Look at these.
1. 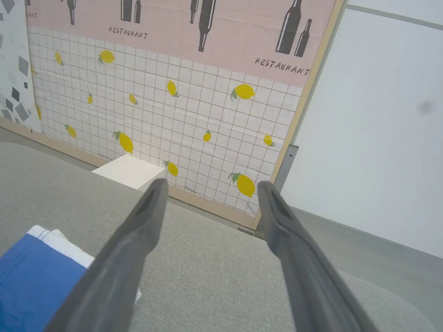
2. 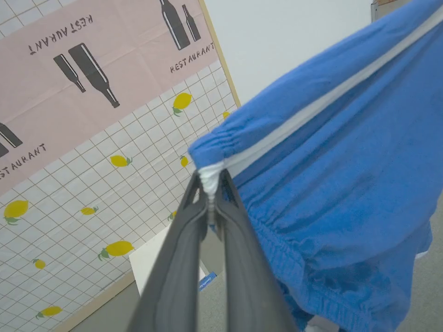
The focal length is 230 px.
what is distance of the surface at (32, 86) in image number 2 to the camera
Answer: 19.5 inches
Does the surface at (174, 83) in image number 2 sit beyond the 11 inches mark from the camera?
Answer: Yes
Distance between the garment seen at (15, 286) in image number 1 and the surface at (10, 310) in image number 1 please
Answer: 0.9 inches
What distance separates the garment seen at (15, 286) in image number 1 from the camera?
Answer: 8.6 inches
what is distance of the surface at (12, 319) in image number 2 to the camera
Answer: 27.4 inches
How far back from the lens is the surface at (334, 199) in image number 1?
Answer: 41.2 inches
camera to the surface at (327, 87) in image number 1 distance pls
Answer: 35.1 inches
